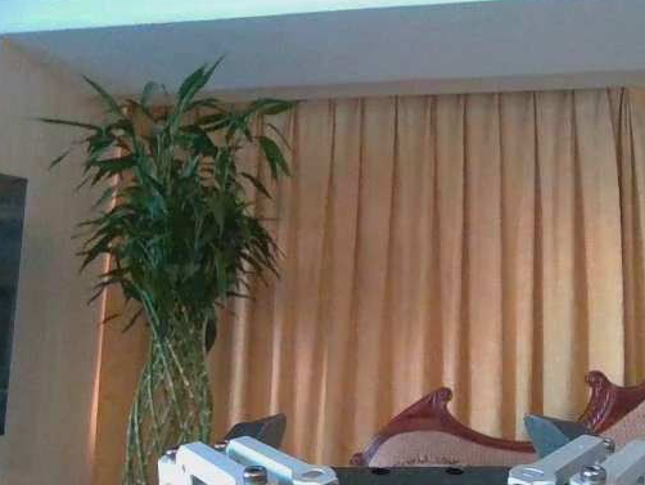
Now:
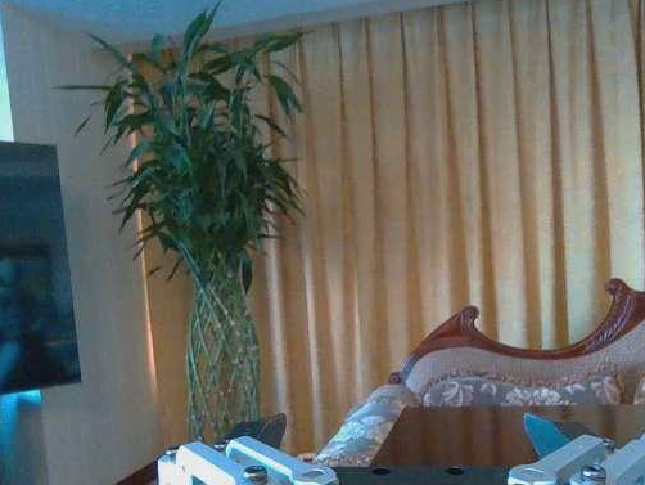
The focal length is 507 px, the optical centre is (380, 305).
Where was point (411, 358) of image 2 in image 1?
[377, 439]
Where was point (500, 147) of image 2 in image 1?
[483, 231]
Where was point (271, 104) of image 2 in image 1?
[259, 166]
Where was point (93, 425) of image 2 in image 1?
out of view
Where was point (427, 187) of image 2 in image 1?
[408, 263]
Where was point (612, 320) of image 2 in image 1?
[591, 415]
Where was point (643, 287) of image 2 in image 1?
[622, 383]
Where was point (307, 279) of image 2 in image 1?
[275, 346]
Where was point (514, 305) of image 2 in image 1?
[489, 392]
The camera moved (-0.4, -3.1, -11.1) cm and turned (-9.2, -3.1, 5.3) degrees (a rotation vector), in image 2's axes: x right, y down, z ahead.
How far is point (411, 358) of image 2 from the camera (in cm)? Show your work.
In image 1: (377, 439)
Lens distortion: small
Without the rotation = (377, 439) rotated by (9.2, 3.1, -5.3) degrees = (413, 353)
Shift in y = 353 - 358 = -5 px, too small to triangulate
Depth ≈ 209.0 cm
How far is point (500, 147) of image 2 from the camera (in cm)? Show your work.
In image 1: (483, 231)
Lens distortion: small
Without the rotation = (483, 231) rotated by (9.2, 3.1, -5.3) degrees = (505, 133)
Shift in y = 133 - 147 = -14 px
Pixels from centre = 133 - 305 = -172 px
Depth = (focal length * move down - pixels from centre * move ahead) / shift = (507 * (-3.1) - (-172) * (-11.1)) / (-14) = (-1571.7 - 1909.2) / (-14) = -3480.9 / (-14) = 248.6 cm
